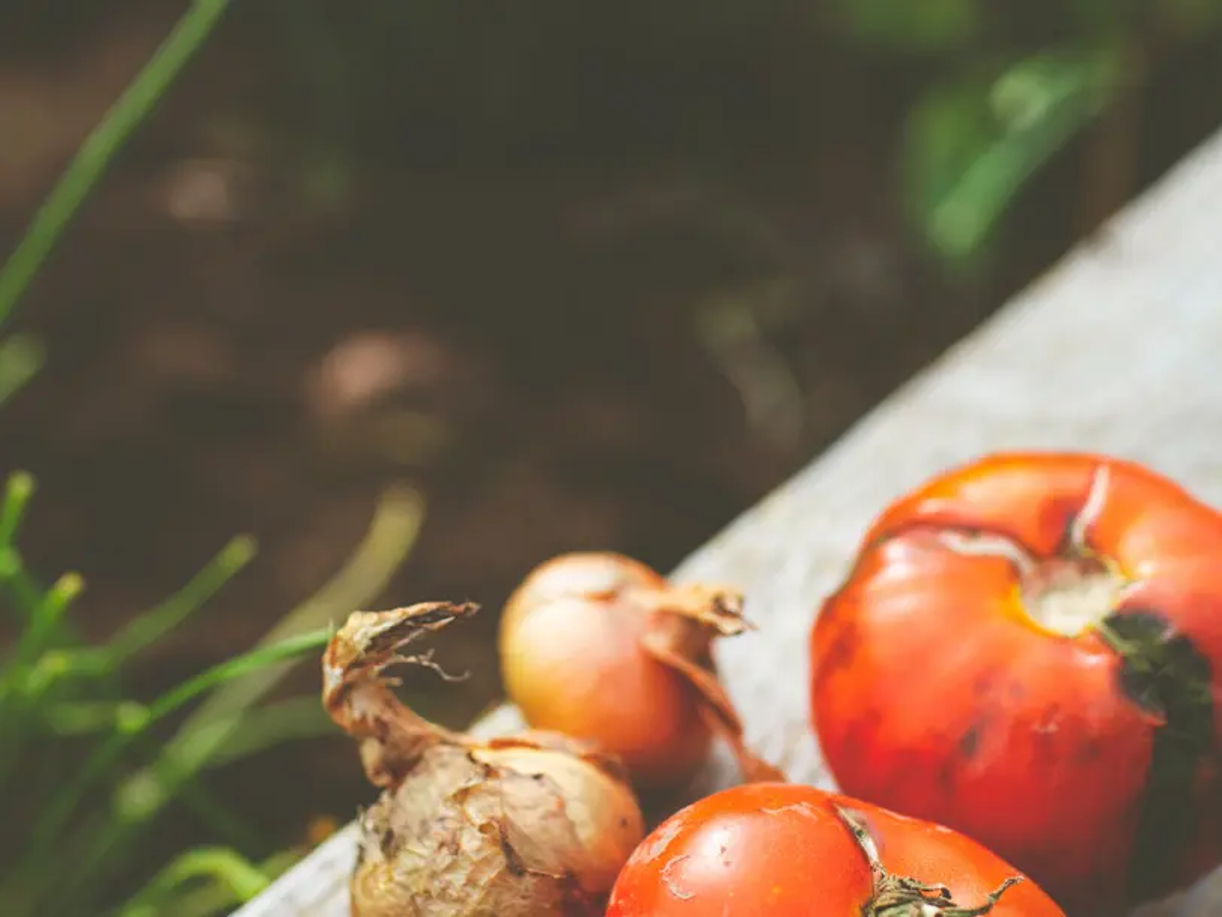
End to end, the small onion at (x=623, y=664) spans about 63 millimetres.
